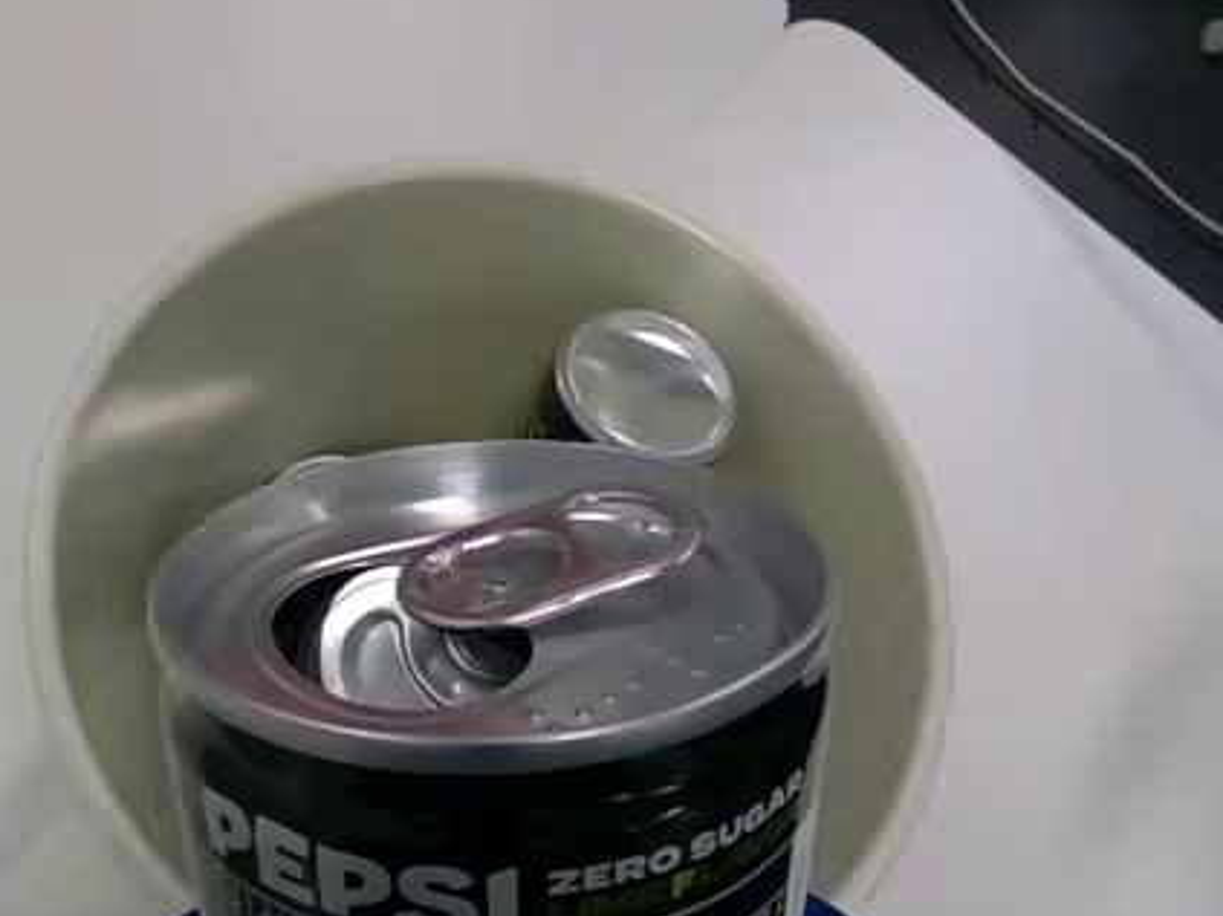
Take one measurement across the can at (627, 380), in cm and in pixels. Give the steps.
True size ≈ 5.1 cm
Endpoints: (552, 367), (731, 398)
Apparent size = √((731 − 552)² + (398 − 367)²) = 182 px
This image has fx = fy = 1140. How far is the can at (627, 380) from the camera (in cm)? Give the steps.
Distance from the camera = focal length × true size ÷ apparent size = 1140 × 5.1 ÷ 182 = 31.9 cm
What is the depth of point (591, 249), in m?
0.31
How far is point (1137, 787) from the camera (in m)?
0.53
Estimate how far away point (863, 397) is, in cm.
29.2
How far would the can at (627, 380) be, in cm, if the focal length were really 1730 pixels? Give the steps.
Distance from the camera = focal length × true size ÷ apparent size = 1730 × 5.1 ÷ 182 = 48.5 cm
